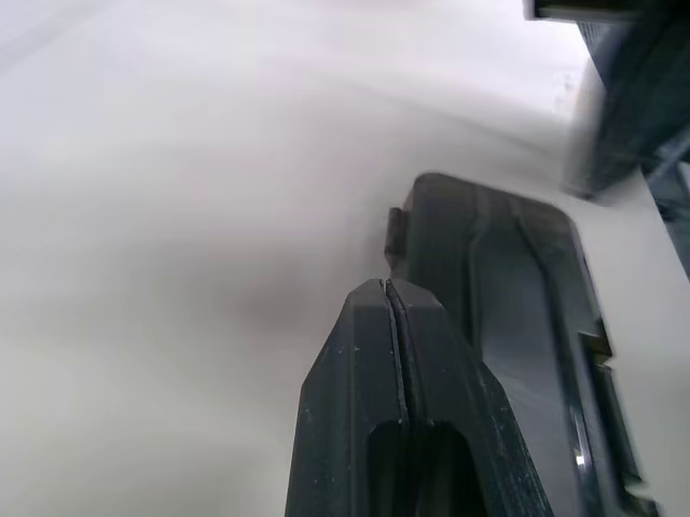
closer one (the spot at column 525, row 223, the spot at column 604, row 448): the spot at column 604, row 448
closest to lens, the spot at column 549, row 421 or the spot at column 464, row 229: the spot at column 549, row 421
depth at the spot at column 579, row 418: 11.8 cm
